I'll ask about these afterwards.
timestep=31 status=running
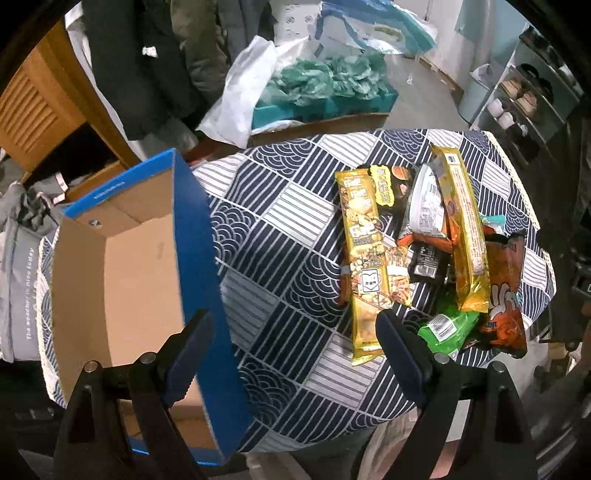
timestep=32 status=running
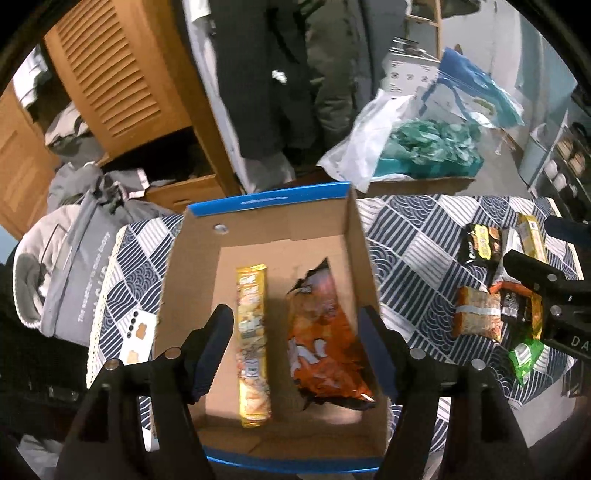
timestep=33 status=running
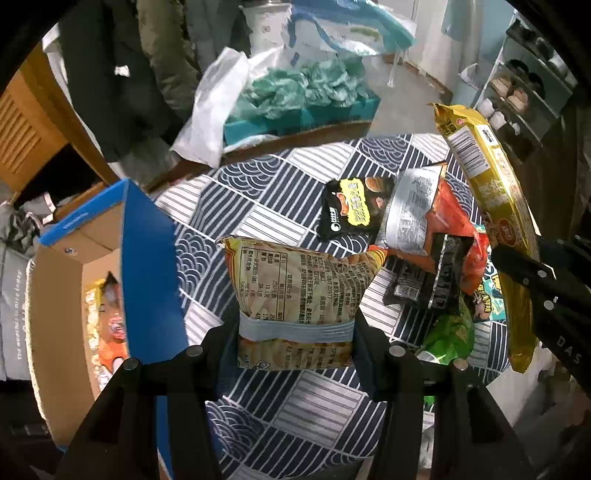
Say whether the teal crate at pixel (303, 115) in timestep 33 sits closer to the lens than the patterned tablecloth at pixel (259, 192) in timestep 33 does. No.
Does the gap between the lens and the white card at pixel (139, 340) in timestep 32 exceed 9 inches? Yes.
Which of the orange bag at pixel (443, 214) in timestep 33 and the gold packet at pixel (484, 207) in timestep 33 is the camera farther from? The orange bag.
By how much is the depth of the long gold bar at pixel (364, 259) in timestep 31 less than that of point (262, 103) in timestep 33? 4.1 inches.
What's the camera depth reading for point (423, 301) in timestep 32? About 10.7 inches.
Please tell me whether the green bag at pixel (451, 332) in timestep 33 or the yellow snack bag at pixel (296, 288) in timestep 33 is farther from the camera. The green bag.
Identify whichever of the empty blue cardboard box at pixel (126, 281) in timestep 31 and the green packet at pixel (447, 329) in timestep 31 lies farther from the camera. The empty blue cardboard box.
